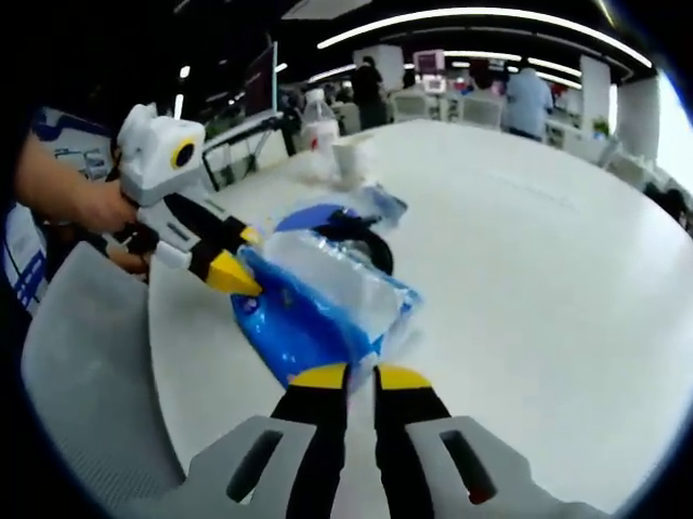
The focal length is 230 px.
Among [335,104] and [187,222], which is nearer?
[187,222]

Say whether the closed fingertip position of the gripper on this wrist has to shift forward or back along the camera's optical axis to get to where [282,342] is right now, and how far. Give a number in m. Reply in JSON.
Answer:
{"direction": "forward", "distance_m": 0.023}

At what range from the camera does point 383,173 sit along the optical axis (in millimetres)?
406

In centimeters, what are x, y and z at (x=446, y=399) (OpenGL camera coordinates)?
(5.7, -8.8, -12.0)

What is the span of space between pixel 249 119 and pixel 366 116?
2988mm

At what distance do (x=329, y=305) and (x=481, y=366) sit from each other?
113 mm

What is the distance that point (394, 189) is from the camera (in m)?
0.345

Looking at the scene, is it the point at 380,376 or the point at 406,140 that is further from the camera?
the point at 406,140

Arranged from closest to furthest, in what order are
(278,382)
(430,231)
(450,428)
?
(450,428) < (278,382) < (430,231)

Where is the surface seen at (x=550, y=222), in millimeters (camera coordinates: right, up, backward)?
(270, 57, -233)

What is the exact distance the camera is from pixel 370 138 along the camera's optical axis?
1.003 ft

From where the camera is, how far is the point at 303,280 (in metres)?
0.155

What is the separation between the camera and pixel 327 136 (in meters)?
0.356

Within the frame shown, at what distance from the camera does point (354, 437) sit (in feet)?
0.366

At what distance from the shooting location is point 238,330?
0.185 meters

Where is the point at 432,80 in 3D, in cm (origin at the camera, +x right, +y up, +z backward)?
(109.8, 266.7, -242.7)

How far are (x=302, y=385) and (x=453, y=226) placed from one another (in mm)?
236

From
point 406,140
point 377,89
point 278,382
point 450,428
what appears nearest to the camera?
point 450,428

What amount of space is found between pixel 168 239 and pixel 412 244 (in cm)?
22.9

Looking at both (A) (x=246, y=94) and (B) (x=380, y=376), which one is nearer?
(B) (x=380, y=376)

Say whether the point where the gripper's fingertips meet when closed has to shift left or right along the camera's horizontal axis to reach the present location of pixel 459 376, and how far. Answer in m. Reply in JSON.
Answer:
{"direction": "right", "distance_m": 0.058}

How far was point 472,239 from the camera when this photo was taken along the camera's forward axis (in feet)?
0.757

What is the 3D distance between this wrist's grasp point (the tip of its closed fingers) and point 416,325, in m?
0.052

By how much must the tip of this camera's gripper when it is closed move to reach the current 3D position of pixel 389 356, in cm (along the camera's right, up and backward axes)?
(1.1, -1.1, -2.4)

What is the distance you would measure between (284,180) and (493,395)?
519 mm

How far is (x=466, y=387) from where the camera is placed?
0.123 m

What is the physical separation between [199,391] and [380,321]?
0.167m
